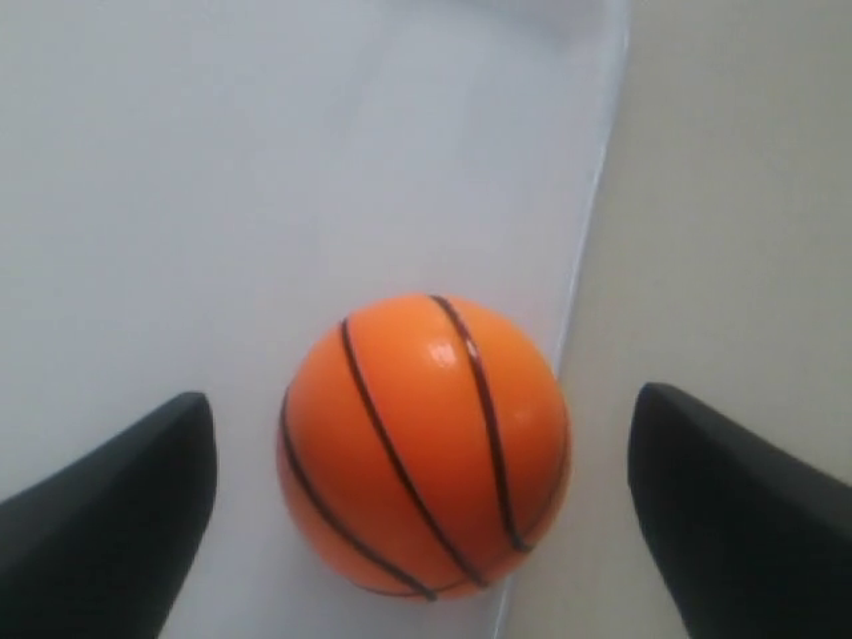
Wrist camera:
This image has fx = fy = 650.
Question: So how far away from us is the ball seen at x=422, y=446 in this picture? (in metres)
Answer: roughly 0.105 metres

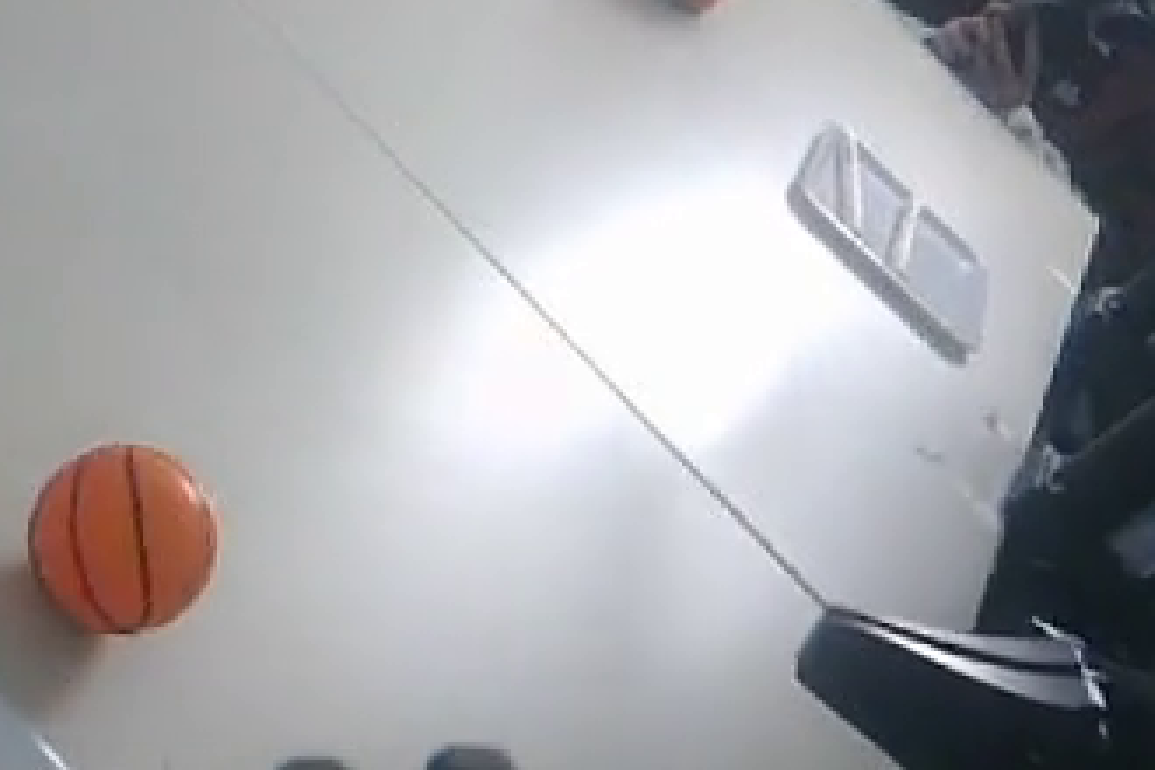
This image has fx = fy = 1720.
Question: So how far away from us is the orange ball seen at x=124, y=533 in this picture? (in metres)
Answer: roughly 0.516 metres

